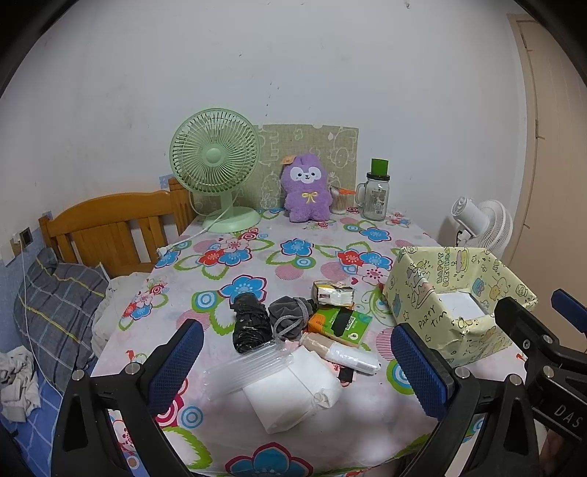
Say the depth of the point at column 186, row 79.
a) 182.9 centimetres
b) 49.2 centimetres
c) 25.5 centimetres
d) 94.9 centimetres
b) 49.2 centimetres

How far into the scene is the point at column 293, row 62, counting from the camera?
a) 51.1 centimetres
b) 110.6 centimetres
a) 51.1 centimetres

camera to the point at column 296, row 104 distance pls
a) 29.2 centimetres
b) 14.5 centimetres
c) 58.9 centimetres
c) 58.9 centimetres

Let me check the distance from the point at column 259, row 72 to the point at column 293, row 62.
a) 5.5 centimetres
b) 11.1 centimetres
c) 7.8 centimetres
b) 11.1 centimetres

i need the depth for the point at column 249, row 275
a) 41.2 centimetres
b) 73.9 centimetres
a) 41.2 centimetres

how far between the point at column 249, row 275 and the point at column 186, row 79
a) 66.2 centimetres
b) 30.5 centimetres
a) 66.2 centimetres

